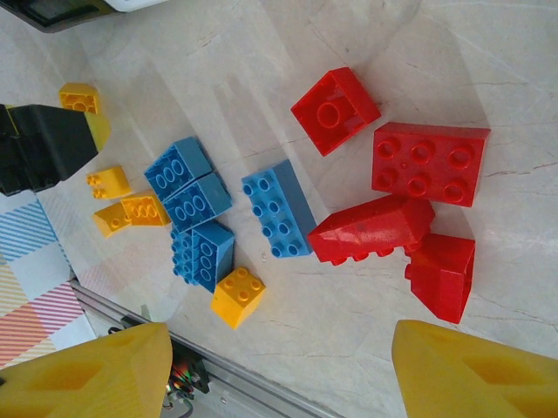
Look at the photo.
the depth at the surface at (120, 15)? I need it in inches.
approximately 10.6 in

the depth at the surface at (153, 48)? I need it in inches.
approximately 10.3 in

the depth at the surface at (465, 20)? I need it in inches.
approximately 5.6 in

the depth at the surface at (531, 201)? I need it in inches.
approximately 6.1 in

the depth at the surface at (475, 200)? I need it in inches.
approximately 6.7 in

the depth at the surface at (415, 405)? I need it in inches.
approximately 3.1 in

